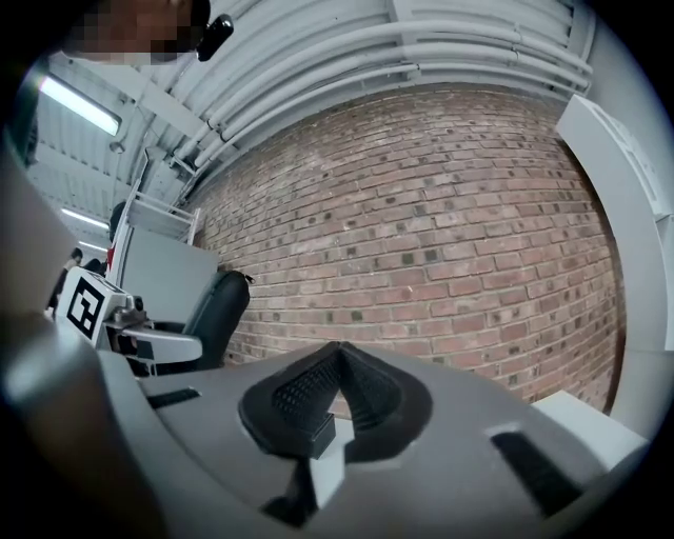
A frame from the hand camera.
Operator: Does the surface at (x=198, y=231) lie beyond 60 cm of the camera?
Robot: Yes
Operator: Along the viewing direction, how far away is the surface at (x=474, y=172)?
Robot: Roughly 47.4 cm
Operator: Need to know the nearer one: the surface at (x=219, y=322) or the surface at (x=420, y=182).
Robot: The surface at (x=219, y=322)
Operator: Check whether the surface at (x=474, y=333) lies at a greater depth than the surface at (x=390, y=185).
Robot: No
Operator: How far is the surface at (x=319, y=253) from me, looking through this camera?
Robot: Roughly 65.0 cm
